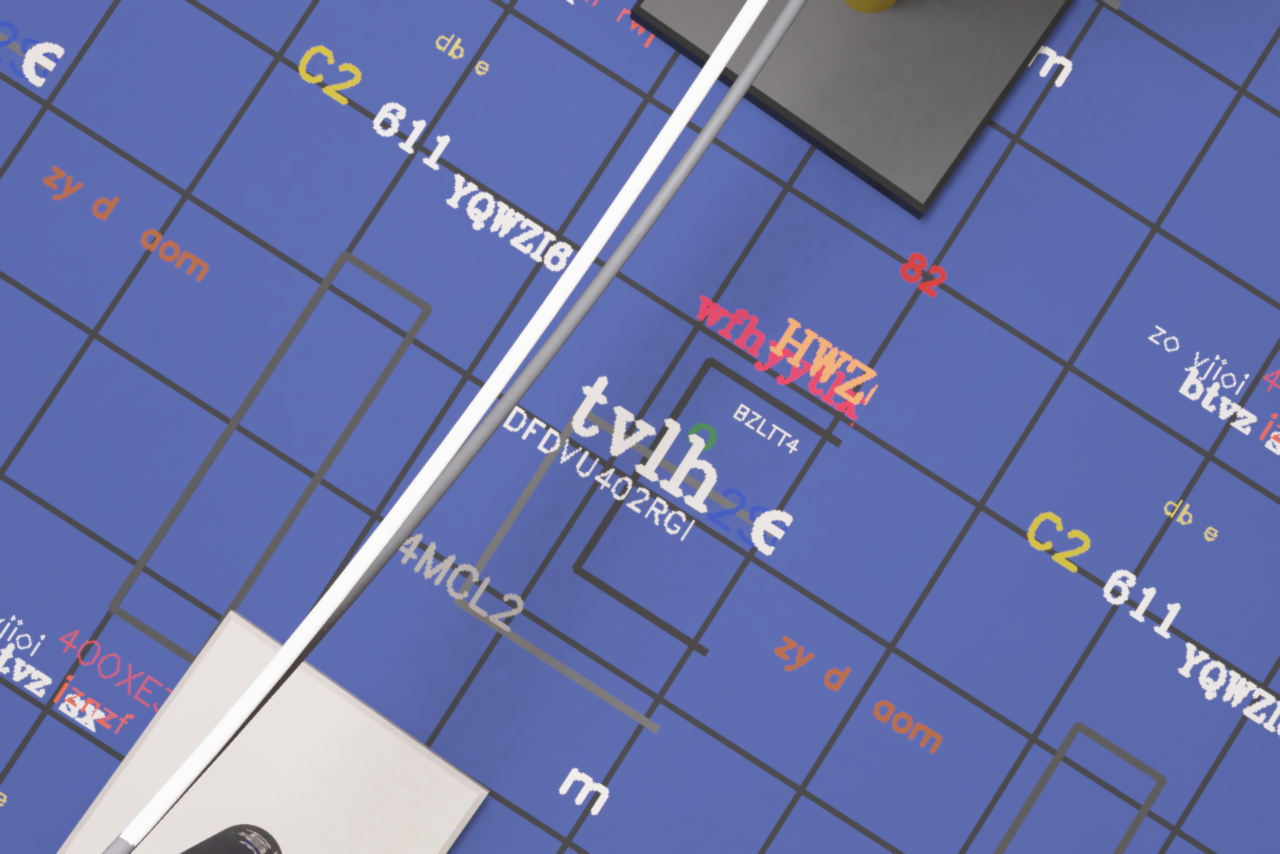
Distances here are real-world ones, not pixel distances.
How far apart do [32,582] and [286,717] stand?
8.8 centimetres

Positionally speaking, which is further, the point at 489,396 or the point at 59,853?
the point at 59,853

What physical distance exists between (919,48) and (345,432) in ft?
0.677

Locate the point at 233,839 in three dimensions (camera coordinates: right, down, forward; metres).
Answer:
(-0.110, 0.111, 0.718)

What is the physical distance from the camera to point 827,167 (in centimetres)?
80.6

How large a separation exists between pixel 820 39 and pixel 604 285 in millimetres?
227

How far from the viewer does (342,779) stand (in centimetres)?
77.3

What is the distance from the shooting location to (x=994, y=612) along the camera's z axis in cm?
79.6

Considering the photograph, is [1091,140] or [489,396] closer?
[489,396]

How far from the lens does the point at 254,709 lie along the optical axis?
47.1 cm

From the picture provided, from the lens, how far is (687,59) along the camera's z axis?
0.808m

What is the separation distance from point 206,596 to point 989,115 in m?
0.274

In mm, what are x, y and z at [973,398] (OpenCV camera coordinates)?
(101, -9, 801)

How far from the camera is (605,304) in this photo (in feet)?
2.628

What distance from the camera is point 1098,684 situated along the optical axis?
795mm

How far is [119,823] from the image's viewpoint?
770 mm

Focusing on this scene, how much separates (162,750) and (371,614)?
7.3cm

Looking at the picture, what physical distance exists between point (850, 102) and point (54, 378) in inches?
9.90

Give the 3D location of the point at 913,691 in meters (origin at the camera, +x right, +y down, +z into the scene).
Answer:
(0.082, 0.079, 0.794)

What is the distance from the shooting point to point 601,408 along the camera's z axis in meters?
0.798
